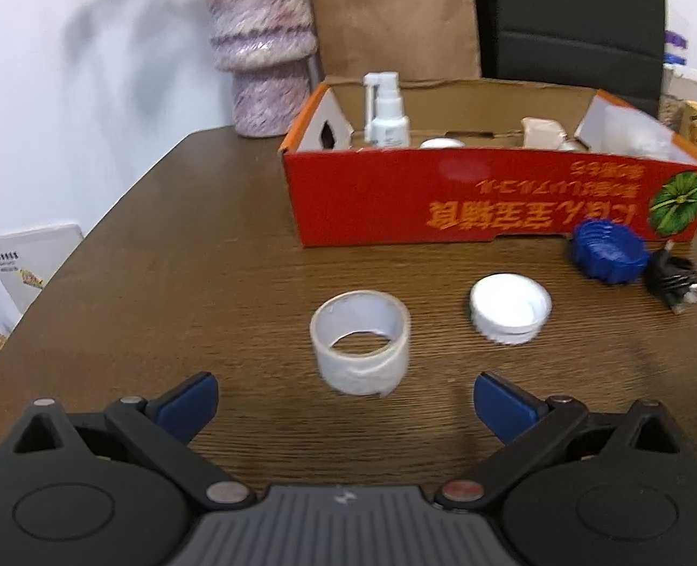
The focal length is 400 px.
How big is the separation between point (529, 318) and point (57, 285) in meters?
0.347

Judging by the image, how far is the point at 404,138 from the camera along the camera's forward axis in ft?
0.982

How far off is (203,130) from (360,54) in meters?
0.266

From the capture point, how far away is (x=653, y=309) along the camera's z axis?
198 mm

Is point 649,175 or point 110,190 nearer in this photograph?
point 649,175

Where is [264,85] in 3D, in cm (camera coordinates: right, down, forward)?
(-10.3, -24.2, 44.4)

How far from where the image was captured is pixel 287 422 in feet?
0.565

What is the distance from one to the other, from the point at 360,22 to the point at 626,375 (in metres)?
0.479

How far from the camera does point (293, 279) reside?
0.830 feet

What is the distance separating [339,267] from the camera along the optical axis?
0.847ft

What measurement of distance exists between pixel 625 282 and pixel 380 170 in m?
0.178

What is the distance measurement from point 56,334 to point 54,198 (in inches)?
25.93

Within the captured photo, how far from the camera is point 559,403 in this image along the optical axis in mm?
92

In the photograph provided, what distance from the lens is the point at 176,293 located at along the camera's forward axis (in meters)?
0.252

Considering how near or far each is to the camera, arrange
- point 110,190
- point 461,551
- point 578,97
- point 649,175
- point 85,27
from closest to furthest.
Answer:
1. point 461,551
2. point 649,175
3. point 578,97
4. point 85,27
5. point 110,190

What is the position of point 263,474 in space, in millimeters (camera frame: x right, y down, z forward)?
(-35, 80, 152)

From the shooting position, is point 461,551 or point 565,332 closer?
point 461,551

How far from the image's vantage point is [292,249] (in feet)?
0.913

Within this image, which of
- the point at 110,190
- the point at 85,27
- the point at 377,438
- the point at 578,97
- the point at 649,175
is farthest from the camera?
the point at 110,190

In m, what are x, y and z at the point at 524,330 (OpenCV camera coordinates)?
(0.087, 0.024, 0.185)

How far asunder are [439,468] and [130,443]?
0.392 feet

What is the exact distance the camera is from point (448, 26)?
41.6 cm

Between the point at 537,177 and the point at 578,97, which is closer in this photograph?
the point at 537,177
